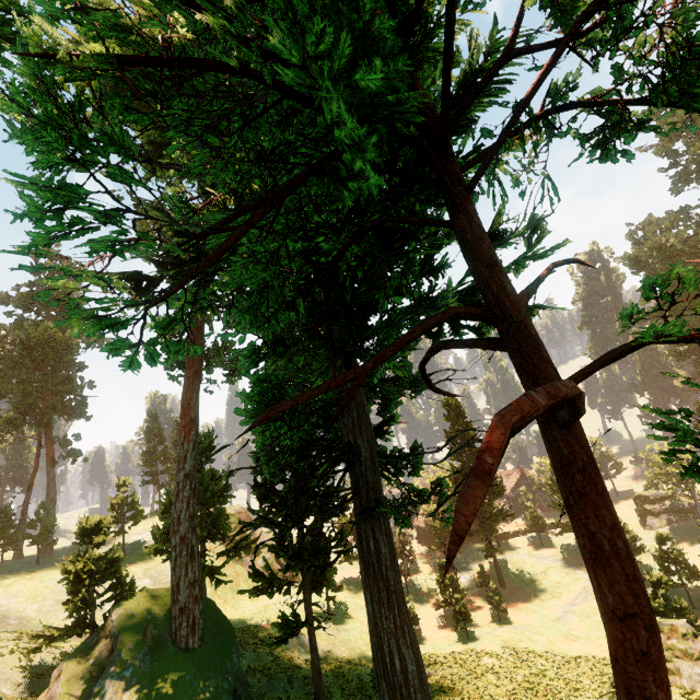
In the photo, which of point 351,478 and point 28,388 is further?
point 28,388

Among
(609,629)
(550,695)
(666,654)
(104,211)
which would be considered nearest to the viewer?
(104,211)

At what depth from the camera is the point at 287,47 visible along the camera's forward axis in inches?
81.0

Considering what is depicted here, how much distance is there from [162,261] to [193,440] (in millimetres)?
11716

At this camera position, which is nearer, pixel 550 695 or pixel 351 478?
pixel 351 478

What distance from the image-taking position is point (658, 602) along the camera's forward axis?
24109 millimetres

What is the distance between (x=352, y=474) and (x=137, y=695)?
50.2ft

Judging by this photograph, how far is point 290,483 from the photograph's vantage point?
2528 cm

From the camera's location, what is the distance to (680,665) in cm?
1775

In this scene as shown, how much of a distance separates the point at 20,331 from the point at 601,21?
5650 cm

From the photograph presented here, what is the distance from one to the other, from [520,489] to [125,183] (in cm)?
7629

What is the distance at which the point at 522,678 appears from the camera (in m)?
23.6

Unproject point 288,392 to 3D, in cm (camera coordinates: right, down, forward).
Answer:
(-88, 60, 501)

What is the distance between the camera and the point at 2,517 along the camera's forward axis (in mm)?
37562

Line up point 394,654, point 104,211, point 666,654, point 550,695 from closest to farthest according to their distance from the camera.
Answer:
point 104,211
point 394,654
point 666,654
point 550,695

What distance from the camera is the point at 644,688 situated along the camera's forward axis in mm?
3223

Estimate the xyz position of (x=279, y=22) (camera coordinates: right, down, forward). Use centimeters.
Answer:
(-47, -218, 233)

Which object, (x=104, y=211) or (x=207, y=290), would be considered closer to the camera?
(x=104, y=211)

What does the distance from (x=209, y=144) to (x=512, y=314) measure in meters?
3.64

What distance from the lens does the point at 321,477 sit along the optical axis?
45.0 ft

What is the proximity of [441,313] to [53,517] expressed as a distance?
5311 cm

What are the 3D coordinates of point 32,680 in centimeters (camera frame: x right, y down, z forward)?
(-1715, 1786, 1889)

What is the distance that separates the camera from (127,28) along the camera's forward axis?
2080 millimetres
